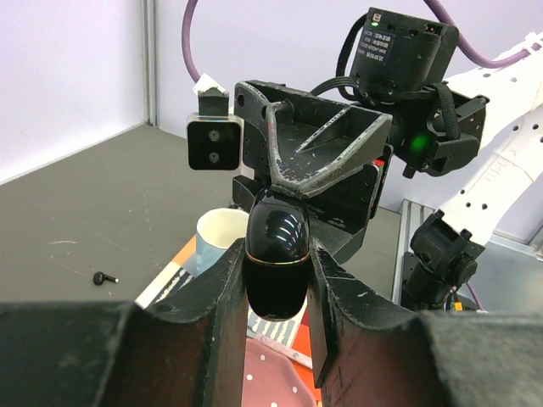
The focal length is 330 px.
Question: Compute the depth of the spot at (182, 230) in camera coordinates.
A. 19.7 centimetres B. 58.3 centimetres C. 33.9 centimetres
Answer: B

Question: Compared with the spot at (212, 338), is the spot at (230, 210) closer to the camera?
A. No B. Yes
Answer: A

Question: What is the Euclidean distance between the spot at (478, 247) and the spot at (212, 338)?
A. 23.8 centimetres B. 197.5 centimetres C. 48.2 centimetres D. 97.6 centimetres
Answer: C

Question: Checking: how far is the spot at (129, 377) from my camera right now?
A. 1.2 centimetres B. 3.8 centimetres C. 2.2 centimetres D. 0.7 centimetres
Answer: B

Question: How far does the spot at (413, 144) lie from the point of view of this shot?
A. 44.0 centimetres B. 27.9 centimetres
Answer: B

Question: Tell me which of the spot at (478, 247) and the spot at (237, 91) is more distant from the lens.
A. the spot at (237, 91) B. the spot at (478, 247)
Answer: B

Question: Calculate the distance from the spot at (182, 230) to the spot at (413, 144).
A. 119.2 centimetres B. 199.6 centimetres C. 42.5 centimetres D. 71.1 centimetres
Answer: C

